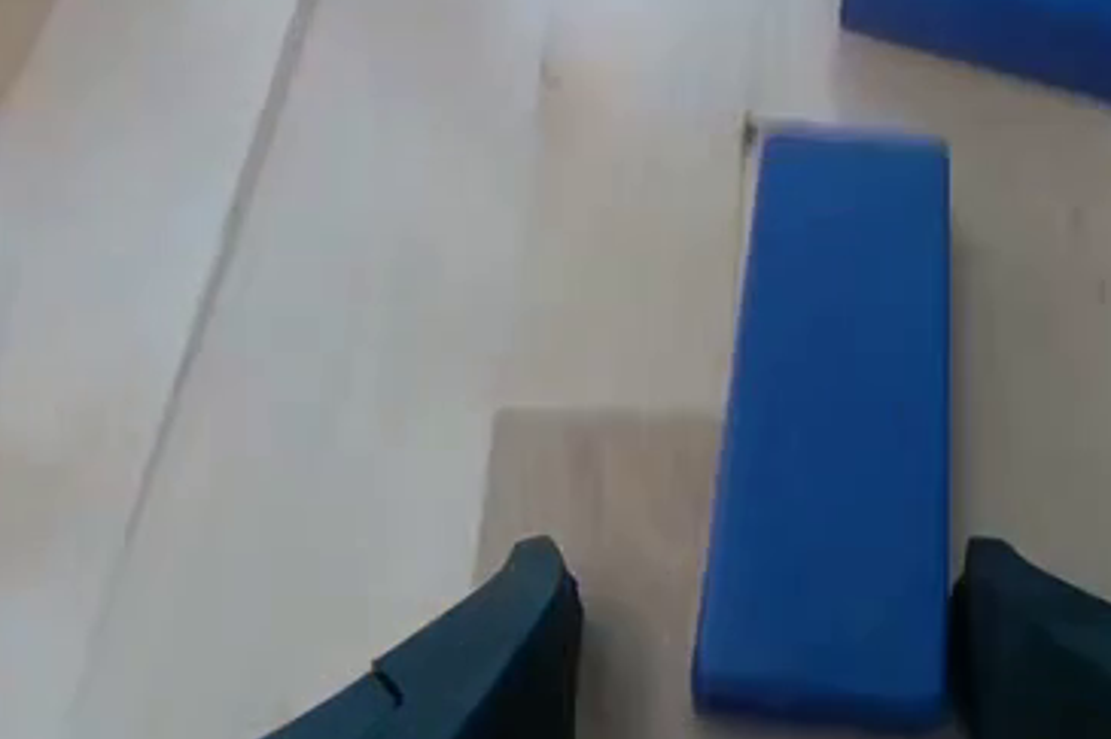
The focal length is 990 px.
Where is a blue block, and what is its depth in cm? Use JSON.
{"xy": [820, 640], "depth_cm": 9.6}
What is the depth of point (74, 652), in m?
0.112
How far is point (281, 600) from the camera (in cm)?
11.5
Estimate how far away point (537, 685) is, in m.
0.082
